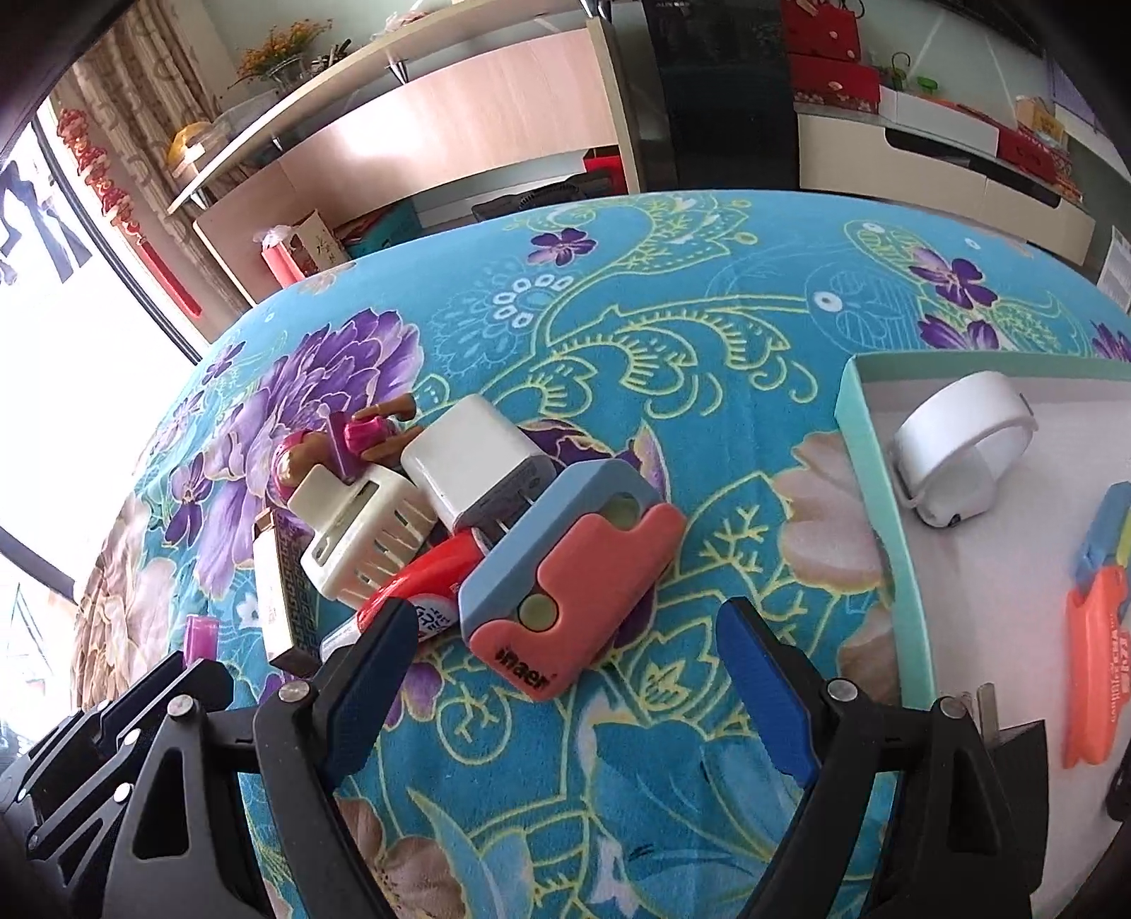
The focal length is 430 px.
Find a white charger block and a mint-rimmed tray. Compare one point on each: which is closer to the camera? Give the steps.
White charger block: pixel (471, 460), depth ≈ 14.7 cm
Mint-rimmed tray: pixel (884, 538), depth ≈ 10.2 cm
Compare the depths: 10.2 < 14.7
Answer: mint-rimmed tray
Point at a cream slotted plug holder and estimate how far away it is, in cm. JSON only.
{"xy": [361, 538], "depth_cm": 13.6}
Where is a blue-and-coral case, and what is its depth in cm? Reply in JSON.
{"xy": [566, 566], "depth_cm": 11.7}
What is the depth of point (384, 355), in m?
0.237
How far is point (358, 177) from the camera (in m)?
1.091
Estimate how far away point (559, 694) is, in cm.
11.4
